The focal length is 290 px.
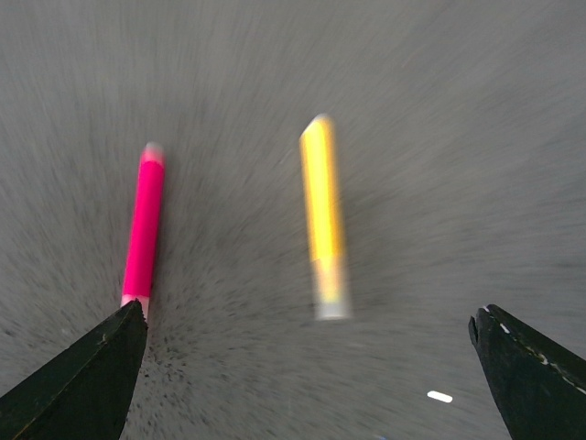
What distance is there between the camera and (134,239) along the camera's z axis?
163mm

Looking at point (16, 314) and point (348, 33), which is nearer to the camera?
point (16, 314)

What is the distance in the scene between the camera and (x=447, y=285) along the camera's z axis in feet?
0.59

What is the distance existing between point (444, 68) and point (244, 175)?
0.618 ft

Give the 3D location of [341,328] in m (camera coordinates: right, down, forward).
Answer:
(0.027, 0.063, 0.165)

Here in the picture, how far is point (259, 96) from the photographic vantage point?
22.2 cm

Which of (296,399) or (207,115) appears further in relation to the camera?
(207,115)

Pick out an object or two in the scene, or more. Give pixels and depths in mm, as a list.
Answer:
- pink pen (144, 225): 168 mm

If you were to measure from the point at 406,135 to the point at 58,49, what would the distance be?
0.29 m

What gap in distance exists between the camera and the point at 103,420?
6.3 centimetres

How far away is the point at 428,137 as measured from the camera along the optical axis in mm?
221

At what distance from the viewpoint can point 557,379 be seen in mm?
68

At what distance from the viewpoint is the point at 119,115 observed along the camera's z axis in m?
0.20

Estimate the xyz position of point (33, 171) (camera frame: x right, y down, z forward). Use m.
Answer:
(-0.181, -0.034, 0.180)

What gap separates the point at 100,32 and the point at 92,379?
0.952 feet

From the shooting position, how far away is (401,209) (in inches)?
7.71

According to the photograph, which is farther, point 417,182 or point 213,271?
point 417,182

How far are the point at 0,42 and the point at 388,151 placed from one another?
0.33 meters
